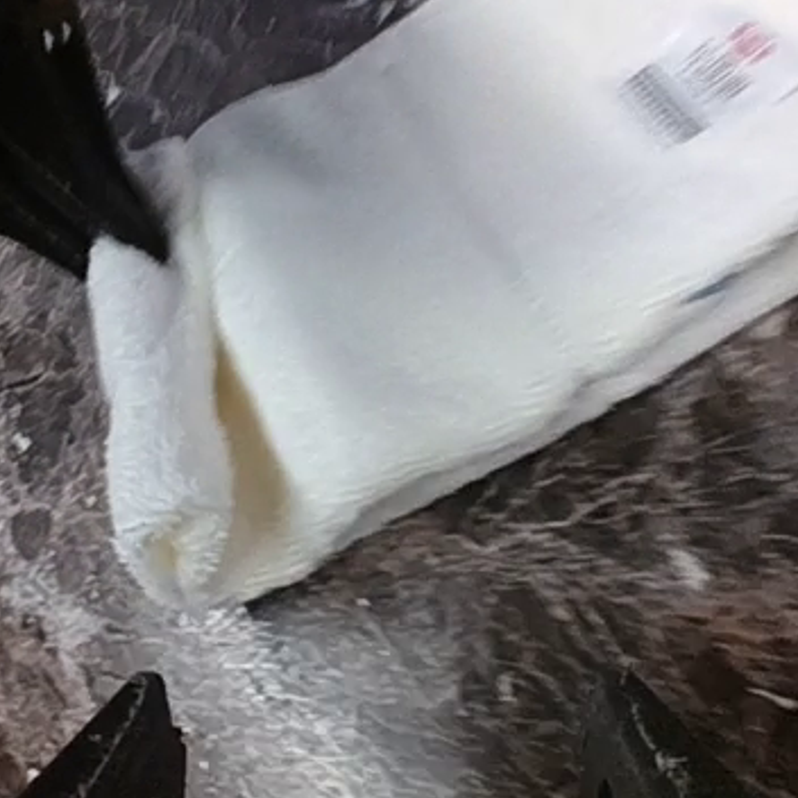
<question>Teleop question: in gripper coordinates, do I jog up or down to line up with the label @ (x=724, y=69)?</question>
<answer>Up</answer>
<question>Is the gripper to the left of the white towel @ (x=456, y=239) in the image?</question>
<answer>Yes</answer>
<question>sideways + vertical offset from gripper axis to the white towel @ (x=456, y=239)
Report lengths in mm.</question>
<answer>Right by 16 mm, then up by 33 mm</answer>
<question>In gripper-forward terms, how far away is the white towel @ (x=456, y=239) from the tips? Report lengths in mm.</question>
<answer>91 mm</answer>
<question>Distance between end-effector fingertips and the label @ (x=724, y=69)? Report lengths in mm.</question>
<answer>146 mm</answer>
